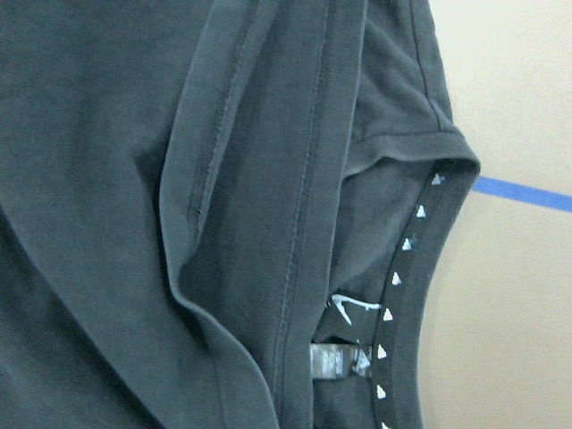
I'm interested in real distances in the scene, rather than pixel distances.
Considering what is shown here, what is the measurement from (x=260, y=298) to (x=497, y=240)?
14.5 centimetres

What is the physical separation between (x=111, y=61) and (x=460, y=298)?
0.744 feet

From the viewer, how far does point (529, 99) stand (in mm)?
255

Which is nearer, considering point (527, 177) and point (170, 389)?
point (170, 389)

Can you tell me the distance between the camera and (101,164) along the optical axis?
19.6 centimetres

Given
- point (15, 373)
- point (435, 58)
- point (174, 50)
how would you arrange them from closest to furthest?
point (15, 373)
point (174, 50)
point (435, 58)

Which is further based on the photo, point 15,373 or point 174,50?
point 174,50

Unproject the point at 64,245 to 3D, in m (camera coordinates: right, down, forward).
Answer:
(-0.102, 0.015, 0.189)

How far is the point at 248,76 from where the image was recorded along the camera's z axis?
21.9 centimetres

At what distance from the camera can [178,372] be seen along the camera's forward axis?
0.649 feet

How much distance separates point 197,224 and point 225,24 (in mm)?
107

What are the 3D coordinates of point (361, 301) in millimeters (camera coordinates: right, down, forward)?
(40, 48, 222)

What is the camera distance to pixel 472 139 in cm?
24.5

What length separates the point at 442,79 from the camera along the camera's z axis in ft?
0.772

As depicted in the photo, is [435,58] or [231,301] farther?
[435,58]

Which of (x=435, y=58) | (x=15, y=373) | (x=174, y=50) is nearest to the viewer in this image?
(x=15, y=373)

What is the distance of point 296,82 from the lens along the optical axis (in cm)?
22.3

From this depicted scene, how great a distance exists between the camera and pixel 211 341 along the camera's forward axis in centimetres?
20.1

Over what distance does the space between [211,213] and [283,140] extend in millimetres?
54

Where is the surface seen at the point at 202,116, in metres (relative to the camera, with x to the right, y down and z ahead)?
(-0.043, -0.049, 0.208)

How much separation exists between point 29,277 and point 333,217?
0.149 metres

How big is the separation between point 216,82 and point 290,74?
0.133 ft

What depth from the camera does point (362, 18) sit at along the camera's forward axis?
21.7 cm
